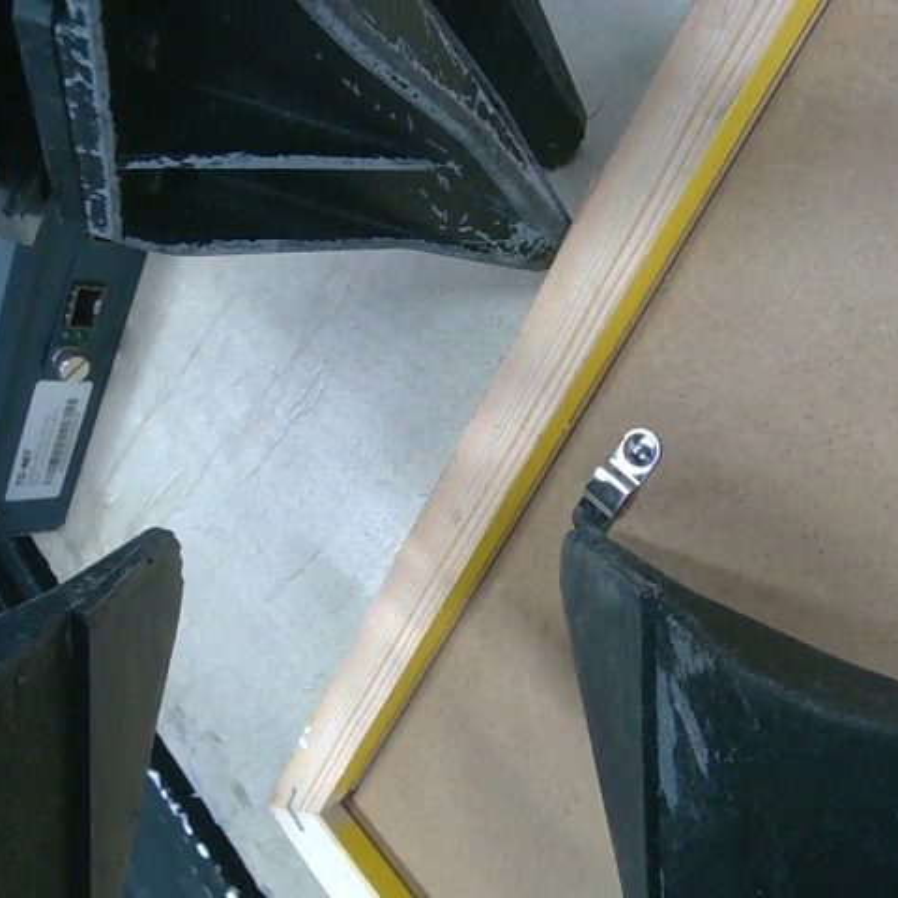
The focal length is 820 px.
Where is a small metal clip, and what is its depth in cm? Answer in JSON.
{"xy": [620, 476], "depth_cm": 14.7}
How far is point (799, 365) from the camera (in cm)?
12.7
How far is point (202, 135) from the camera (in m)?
0.118
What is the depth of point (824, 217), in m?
0.123
